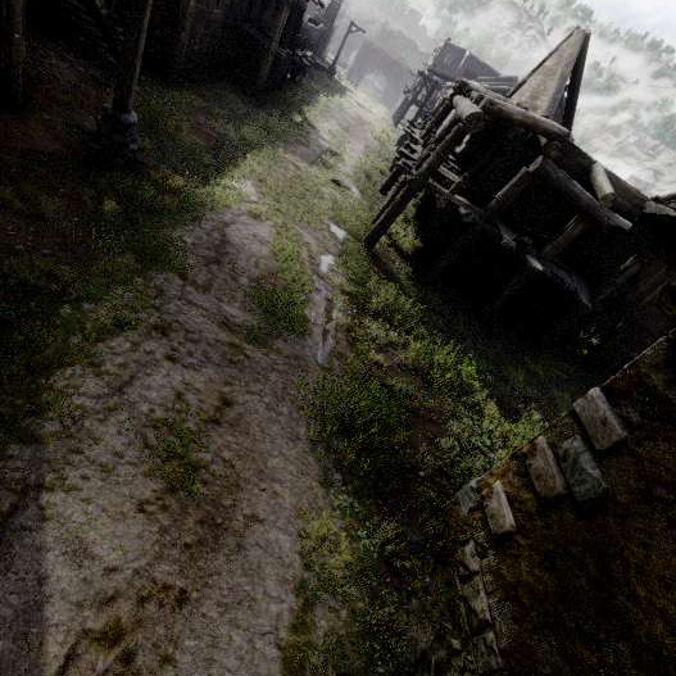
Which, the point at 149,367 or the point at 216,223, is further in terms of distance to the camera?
the point at 216,223

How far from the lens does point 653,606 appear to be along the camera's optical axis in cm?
340

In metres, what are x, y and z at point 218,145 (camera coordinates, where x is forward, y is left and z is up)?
(13.55, 3.90, 6.33)

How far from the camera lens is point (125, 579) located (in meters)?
3.67

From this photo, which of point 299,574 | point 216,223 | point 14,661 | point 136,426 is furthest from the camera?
point 216,223

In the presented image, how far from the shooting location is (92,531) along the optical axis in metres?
3.82

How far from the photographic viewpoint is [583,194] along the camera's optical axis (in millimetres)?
11679

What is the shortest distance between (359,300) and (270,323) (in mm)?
3346

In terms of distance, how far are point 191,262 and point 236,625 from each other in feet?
19.7

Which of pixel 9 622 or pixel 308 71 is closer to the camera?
pixel 9 622

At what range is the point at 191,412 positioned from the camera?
5.36 m

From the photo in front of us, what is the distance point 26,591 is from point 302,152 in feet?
56.1

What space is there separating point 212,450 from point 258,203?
8.11 meters

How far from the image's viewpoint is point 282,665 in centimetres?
368

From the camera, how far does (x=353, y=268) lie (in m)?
11.4

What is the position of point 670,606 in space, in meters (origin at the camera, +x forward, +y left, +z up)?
(3.30, -2.72, -2.19)

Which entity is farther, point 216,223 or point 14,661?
point 216,223

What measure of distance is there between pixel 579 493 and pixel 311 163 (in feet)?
51.6

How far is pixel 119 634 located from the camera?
11.1 ft

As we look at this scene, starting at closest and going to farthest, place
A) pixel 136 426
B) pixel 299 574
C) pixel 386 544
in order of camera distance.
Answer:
pixel 299 574, pixel 136 426, pixel 386 544

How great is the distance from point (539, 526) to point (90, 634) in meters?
4.44

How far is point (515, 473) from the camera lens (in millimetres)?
5212

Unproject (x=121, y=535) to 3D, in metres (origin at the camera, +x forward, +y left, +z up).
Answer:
(3.91, 2.02, -1.85)
